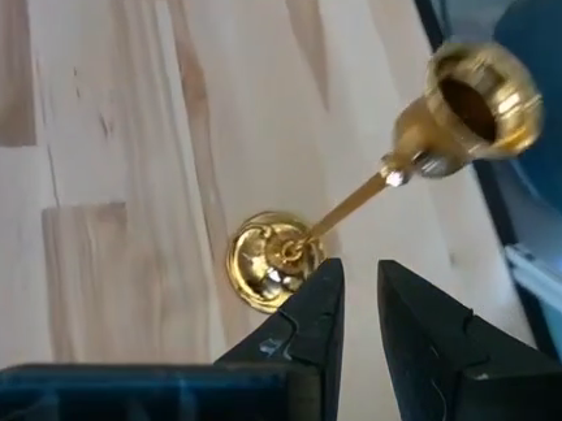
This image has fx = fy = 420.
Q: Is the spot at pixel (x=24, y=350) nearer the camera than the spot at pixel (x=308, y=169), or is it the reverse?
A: spot at pixel (x=24, y=350)
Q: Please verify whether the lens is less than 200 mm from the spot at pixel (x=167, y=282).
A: No.
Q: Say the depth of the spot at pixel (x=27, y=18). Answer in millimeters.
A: 285
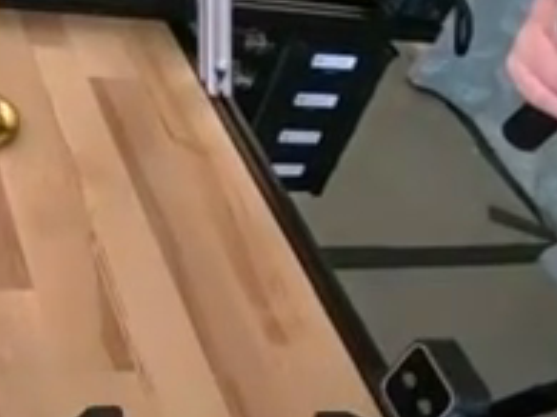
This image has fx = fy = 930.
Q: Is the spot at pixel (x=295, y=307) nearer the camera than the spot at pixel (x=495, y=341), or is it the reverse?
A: spot at pixel (x=295, y=307)
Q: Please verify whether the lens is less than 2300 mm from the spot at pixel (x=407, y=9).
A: Yes.
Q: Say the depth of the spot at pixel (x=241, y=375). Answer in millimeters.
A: 529
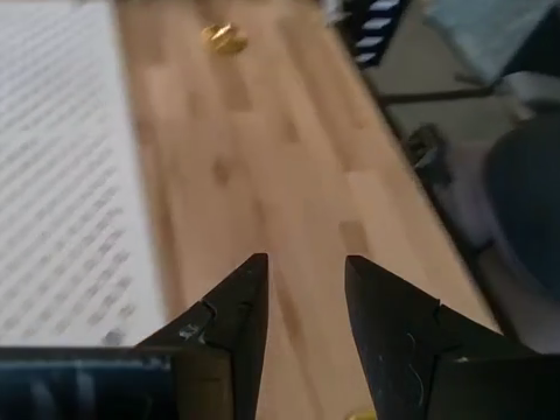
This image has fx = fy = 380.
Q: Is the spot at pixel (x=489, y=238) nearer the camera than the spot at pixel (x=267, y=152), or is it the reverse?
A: spot at pixel (x=267, y=152)
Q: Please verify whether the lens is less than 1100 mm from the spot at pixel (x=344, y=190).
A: Yes.
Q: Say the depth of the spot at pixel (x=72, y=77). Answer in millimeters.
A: 291
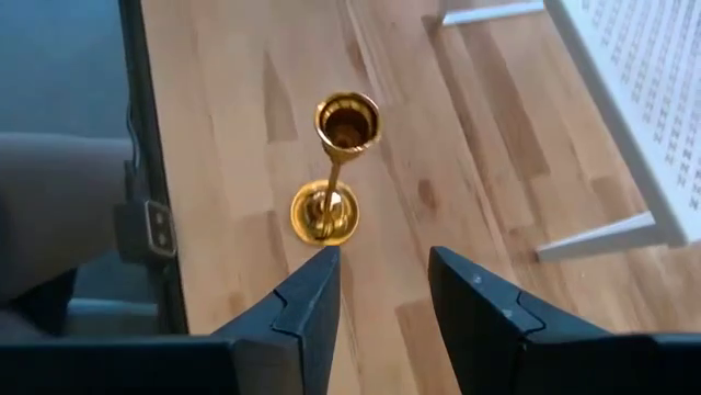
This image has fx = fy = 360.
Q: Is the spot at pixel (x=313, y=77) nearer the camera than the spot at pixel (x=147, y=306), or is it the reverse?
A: spot at pixel (x=147, y=306)
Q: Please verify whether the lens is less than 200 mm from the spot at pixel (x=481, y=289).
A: Yes.
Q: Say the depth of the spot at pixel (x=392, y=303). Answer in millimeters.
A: 342
